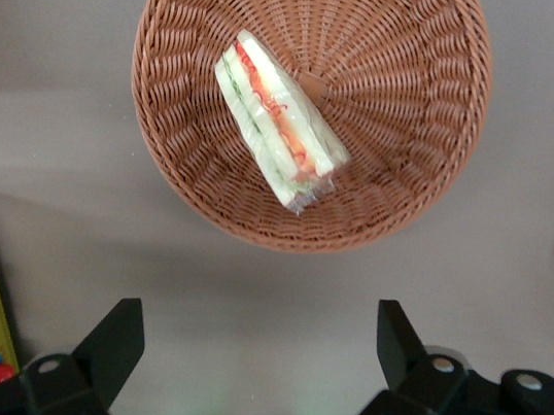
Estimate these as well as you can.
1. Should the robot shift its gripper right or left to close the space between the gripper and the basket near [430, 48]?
right
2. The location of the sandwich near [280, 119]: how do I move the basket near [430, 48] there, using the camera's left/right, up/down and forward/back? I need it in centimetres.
left: 13.0 cm, down: 7.0 cm, back: 5.4 cm
